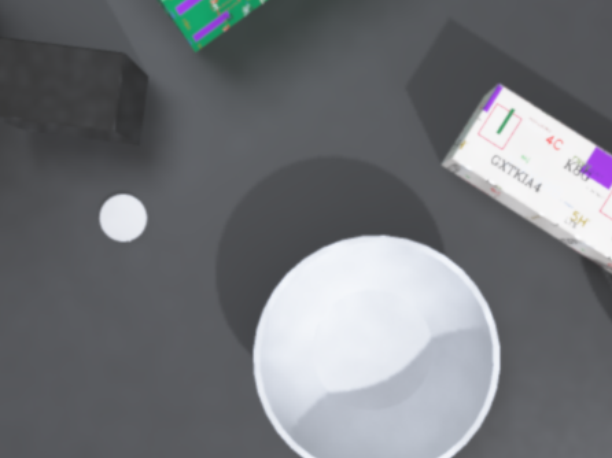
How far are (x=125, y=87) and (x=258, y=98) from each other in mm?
78

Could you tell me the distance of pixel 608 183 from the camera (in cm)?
41.2

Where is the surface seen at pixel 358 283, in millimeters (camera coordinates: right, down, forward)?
(29, 30, 444)

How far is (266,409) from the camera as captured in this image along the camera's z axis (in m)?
0.412

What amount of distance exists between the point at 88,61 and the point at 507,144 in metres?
0.213

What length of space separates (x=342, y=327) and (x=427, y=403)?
62 millimetres

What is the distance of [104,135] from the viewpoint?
0.421 m

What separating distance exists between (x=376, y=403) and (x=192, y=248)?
0.133 m

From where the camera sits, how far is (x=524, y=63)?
17.78 inches

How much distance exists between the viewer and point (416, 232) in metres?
0.451

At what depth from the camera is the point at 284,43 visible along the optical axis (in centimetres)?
45.4

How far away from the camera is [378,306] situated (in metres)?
0.447

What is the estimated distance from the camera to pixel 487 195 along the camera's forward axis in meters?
0.451

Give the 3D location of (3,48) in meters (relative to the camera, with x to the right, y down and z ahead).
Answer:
(-0.147, -0.088, 0.399)

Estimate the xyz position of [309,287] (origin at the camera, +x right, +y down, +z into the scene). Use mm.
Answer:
(2, 31, 433)

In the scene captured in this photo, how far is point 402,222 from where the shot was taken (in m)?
0.451
